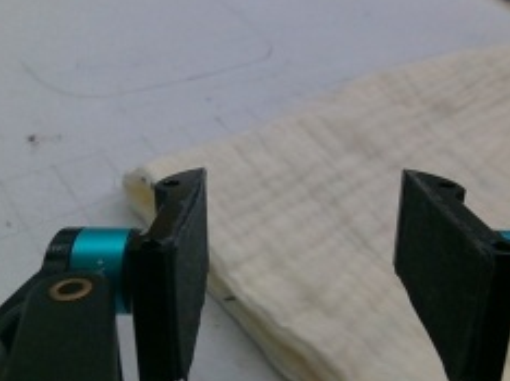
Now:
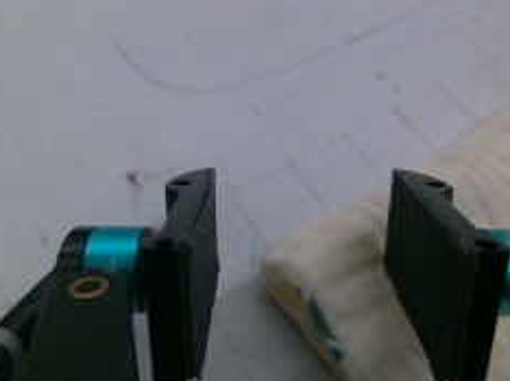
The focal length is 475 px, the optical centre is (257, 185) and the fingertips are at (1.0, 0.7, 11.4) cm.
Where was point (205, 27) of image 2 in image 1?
[90, 60]
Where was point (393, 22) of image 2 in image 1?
[219, 71]
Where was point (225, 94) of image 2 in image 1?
[102, 99]
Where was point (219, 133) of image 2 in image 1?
[95, 120]
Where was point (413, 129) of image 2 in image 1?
[226, 128]
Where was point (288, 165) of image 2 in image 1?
[142, 140]
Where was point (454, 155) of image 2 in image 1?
[249, 142]
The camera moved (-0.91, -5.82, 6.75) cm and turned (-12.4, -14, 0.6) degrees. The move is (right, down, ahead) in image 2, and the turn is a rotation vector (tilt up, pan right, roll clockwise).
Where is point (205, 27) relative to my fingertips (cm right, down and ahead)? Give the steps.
Match in image 1: (90, 60)
Lens distortion: small
Corrected for the turn = (90, 60) rotated by (12.4, 14, -0.6) degrees = (203, -47)
Disparity in y = -47 - 27 = -74 px
Pixels from centre = -47 - 185 = -232 px
Depth = (focal length * move down - pixels from centre * move ahead) / disparity = (475 * (-5.82) - (-232) * 6.75) / (-74) = (-2764.5 - (-1566)) / (-74) = -1198.5 / (-74) = 16.2 cm
Right of the camera = (x - centre x) * depth / focal length = (205 - 257) * 16.2 / 475 = -1.8 cm
Down from the camera = (y - centre y) * depth / focal length = (27 - 185) * 16.2 / 475 = -5.4 cm
From the fingertips = (right, down, depth) - fingertips = (-1.8, -5.4, 16.2) - (1.0, 0.7, 11.4) = (-2.8, -6.1, 4.8) cm
Is that point where the fingertips would close? no
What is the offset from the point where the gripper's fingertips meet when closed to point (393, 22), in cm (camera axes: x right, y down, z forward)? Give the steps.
Match in image 1: (219, 71)
Lens distortion: small
Corrected for the turn = (219, 71) rotated by (12.4, 14, -0.6) degrees = (336, -48)
Disparity in y = -48 - 22 = -70 px
Pixels from centre = -48 - 185 = -233 px
Depth = (focal length * move down - pixels from centre * move ahead) / disparity = (475 * (-5.82) - (-233) * 6.75) / (-70) = (-2764.5 - (-1572.75)) / (-70) = -1191.75 / (-70) = 17.0 cm
Right of the camera = (x - centre x) * depth / focal length = (393 - 257) * 17.0 / 475 = 4.9 cm
Down from the camera = (y - centre y) * depth / focal length = (22 - 185) * 17.0 / 475 = -5.8 cm
From the fingertips = (right, down, depth) - fingertips = (4.9, -5.8, 17.0) - (1.0, 0.7, 11.4) = (3.9, -6.5, 5.6) cm
Is that point where the fingertips would close? no
